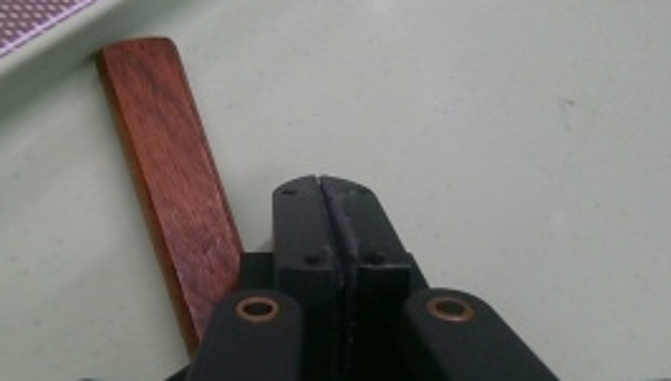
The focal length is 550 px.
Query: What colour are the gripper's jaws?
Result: Black
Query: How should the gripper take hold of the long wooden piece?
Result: Open the jaws and close them gently across its narrow width, near the middle of its length.
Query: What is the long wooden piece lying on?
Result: A pale, smooth surface
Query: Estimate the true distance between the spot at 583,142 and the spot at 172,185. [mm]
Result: 115
